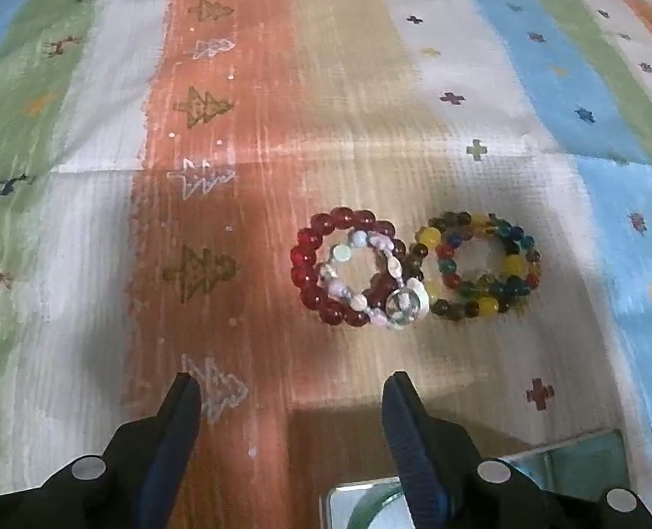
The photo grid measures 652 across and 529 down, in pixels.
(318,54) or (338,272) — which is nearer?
(338,272)

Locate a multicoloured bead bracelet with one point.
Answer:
(486, 267)

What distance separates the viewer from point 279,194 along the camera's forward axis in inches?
10.93

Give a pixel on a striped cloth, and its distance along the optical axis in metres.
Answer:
(60, 245), 0.243 metres

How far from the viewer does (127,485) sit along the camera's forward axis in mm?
71

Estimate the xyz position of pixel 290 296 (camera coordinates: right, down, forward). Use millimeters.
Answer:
(-19, 18, 248)

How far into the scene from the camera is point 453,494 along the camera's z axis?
0.073 m

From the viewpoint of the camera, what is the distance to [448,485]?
75mm

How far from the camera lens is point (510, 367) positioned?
247 millimetres

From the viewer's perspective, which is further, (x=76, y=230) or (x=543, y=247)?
(x=543, y=247)

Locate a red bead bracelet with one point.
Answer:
(326, 267)

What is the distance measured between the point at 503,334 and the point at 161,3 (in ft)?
1.324

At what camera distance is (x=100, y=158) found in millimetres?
273

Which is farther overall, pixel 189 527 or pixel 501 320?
pixel 501 320

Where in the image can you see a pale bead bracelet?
(377, 281)

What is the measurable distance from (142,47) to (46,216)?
0.174 metres

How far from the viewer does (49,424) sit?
19.5cm

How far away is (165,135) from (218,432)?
0.198 m

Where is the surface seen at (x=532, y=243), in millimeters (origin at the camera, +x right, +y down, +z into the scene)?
(138, -14, 281)

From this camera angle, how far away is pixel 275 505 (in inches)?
7.71

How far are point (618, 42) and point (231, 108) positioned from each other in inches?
19.85
